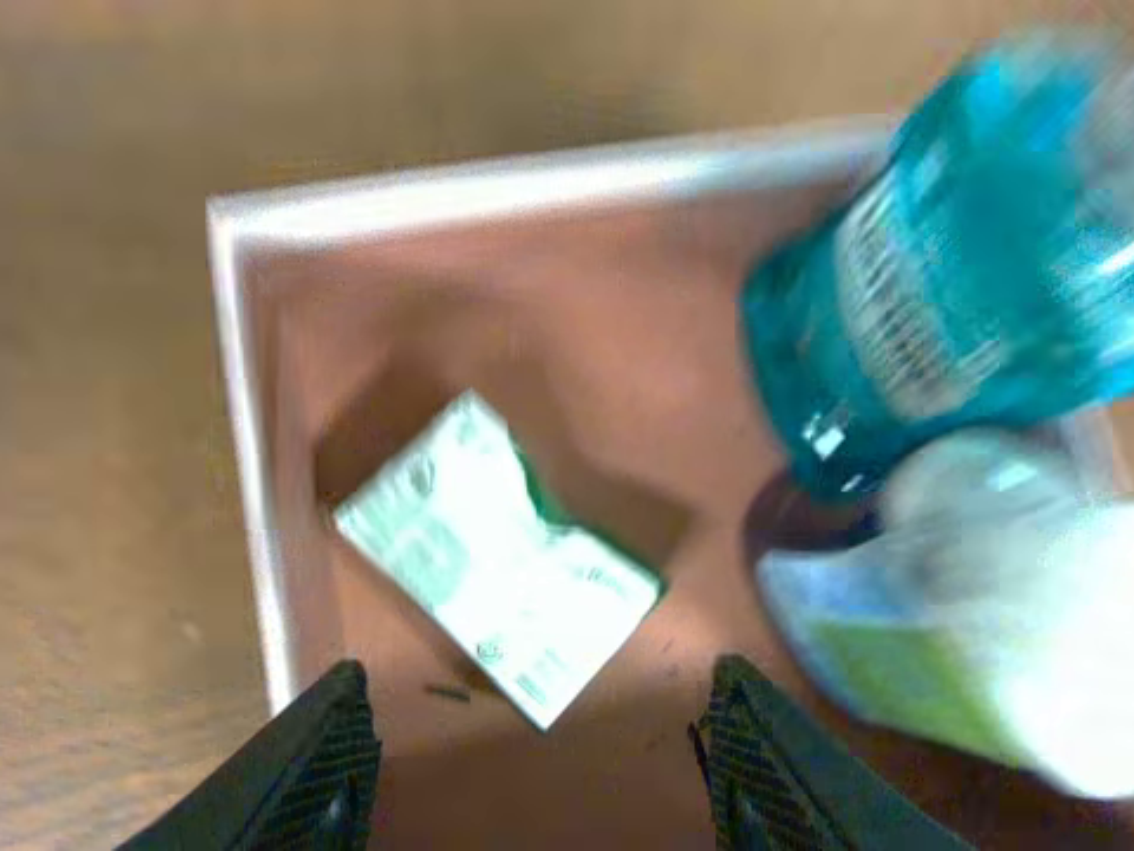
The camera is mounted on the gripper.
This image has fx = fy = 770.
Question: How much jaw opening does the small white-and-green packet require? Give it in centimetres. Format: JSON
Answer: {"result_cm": 4.7}

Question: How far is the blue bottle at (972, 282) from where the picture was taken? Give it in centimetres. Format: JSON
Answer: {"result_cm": 16.1}

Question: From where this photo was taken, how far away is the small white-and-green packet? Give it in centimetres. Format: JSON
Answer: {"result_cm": 21.9}

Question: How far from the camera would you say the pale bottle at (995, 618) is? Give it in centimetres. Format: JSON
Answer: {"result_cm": 15.1}

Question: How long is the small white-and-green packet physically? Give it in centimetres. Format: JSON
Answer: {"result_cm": 8.4}

